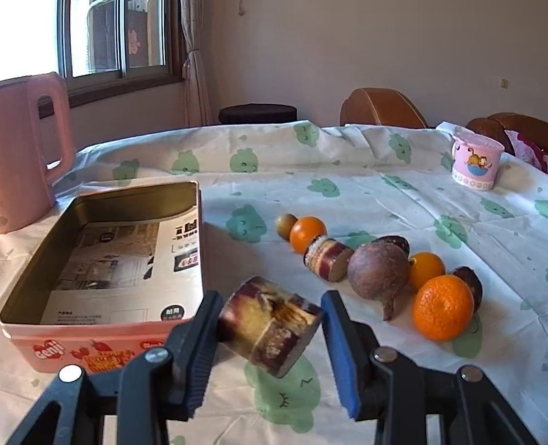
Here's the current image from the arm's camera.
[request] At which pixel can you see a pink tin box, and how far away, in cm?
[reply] 86,350, 14 cm
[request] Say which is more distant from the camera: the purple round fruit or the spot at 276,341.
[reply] purple round fruit
